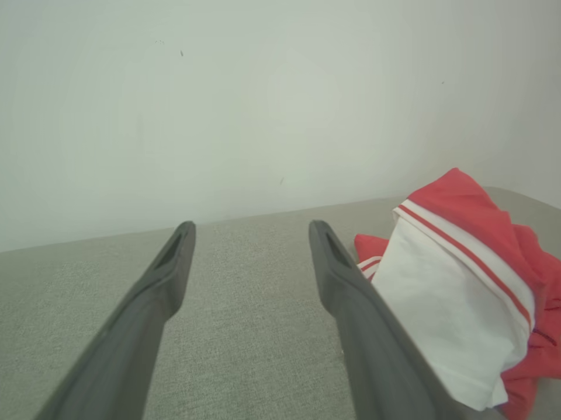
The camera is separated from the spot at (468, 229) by 20.4 centimetres.
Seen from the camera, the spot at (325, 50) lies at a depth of 53.9 centimetres.
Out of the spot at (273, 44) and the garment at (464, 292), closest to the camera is the garment at (464, 292).
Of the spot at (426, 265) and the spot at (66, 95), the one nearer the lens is the spot at (426, 265).
